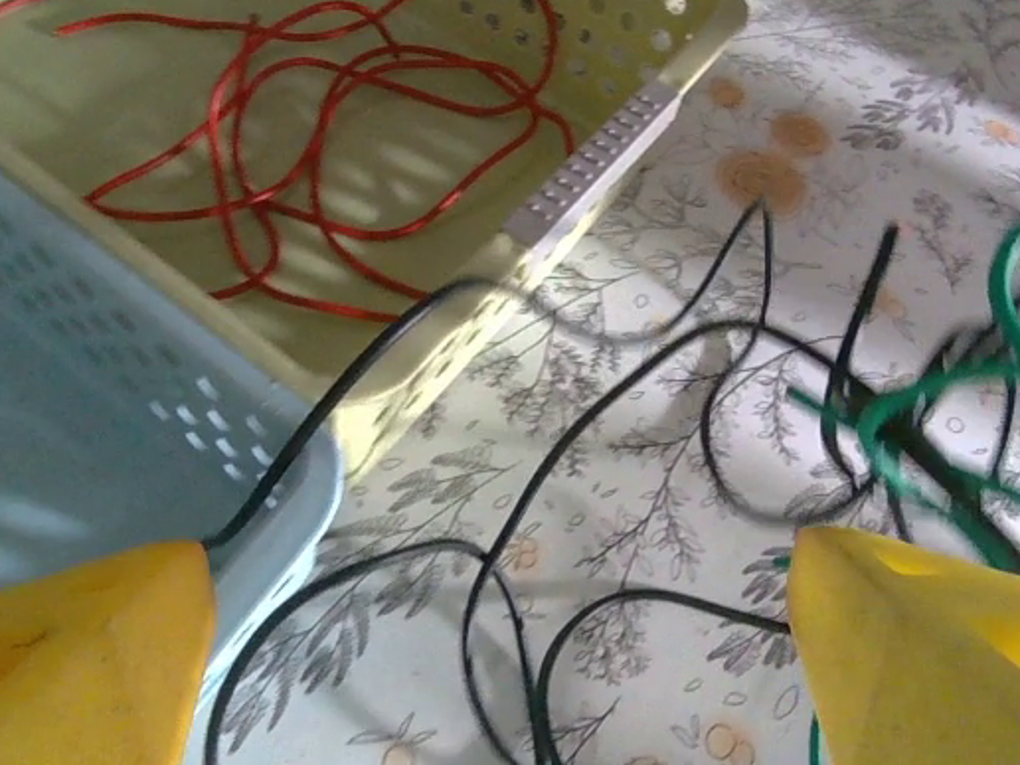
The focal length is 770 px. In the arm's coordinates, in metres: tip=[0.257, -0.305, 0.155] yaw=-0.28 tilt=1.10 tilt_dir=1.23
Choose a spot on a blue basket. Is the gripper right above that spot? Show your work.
Blue basket: pixel (4, 410)
Going straight down, the gripper lands at: (440, 731)
Gap right in the image ≈ -0.138 m
Gap up in the image ≈ 0.084 m
Image right, in the arm's axes = (cos(yaw), sin(yaw)) = (cos(-0.28), sin(-0.28)) = (0.961, -0.276)
Image up, in the arm's axes = (-sin(yaw), cos(yaw)) = (0.276, 0.961)
Move = gap right · image right + gap up · image up = -0.138 · (0.961, -0.276) + 0.084 · (0.276, 0.961) = (-0.109, 0.119) m
Goal = tip + move = (0.257, -0.305) + (-0.109, 0.119) = (0.148, -0.186) m
Distance to move = √((-0.109)² + 0.119²) = 0.161 m
Lined up (within 0.02 m)? 0.161 ≥ 0.02, so no
